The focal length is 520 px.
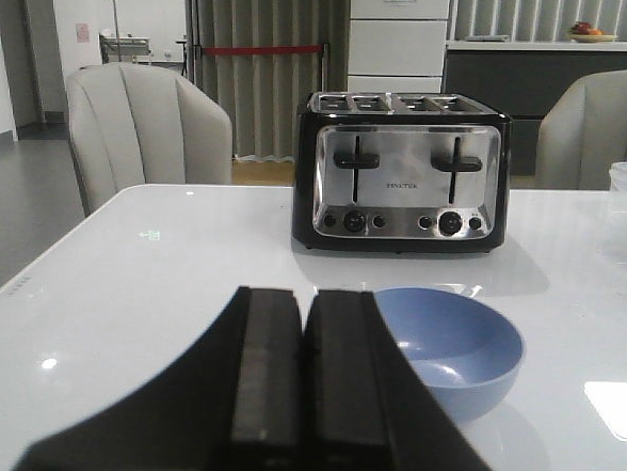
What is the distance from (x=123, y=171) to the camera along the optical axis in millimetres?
1490

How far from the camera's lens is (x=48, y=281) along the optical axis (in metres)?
0.596

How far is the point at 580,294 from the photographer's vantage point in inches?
22.71

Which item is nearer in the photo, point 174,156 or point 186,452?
point 186,452

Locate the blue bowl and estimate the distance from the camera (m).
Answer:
(455,347), 0.447 m

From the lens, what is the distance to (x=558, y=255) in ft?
2.206

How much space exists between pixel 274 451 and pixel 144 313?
1.612ft

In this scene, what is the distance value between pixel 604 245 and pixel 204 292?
524 mm

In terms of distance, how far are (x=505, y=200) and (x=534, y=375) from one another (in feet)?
0.834

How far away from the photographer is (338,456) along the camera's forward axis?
0.071 m

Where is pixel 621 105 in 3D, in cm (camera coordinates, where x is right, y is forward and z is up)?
(95.5, 163.3, 40.5)

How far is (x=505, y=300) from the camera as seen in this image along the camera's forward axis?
56.4 cm

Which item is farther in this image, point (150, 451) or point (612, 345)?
point (612, 345)

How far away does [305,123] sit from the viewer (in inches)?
24.17

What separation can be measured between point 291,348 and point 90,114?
1.478 meters

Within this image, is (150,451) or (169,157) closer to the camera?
(150,451)

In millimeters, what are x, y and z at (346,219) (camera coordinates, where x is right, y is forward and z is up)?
(40, 645, 20)

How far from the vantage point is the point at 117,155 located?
58.02 inches
